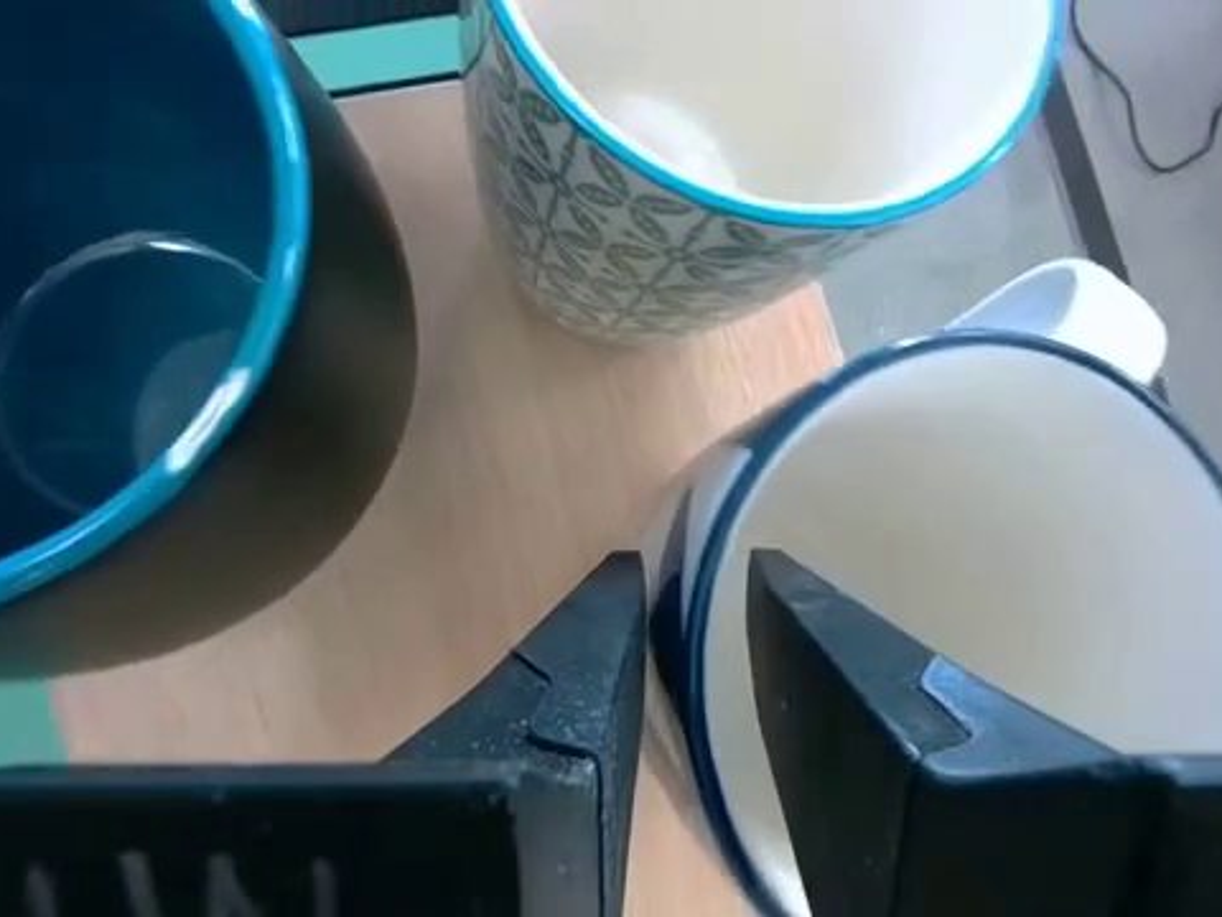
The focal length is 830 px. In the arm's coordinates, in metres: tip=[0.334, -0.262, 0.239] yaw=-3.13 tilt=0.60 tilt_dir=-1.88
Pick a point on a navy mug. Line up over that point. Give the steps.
Navy mug: at (120, 301)
Going straight down, the gripper lands at: (602, 617)
Gap right in the image: about -0.102 m
Gap up in the image: about 0.060 m
Image right, in the arm's axes = (cos(yaw), sin(yaw)) = (cos(-3.13), sin(-3.13)) = (-1.000, -0.012)
Image up, in the arm's axes = (-sin(yaw), cos(yaw)) = (0.012, -1.000)
Move = gap right * image right + gap up * image up = -0.102 * (-1.000, -0.012) + 0.060 * (0.012, -1.000) = (0.103, -0.059) m
Target = tip + move = (0.334, -0.262) + (0.103, -0.059) = (0.437, -0.321) m
Length of the move = sqrt(0.103^2 + (-0.059)^2) = 0.119 m
Already lined up (within 0.02 m)? 0.119 >= 0.02, so no
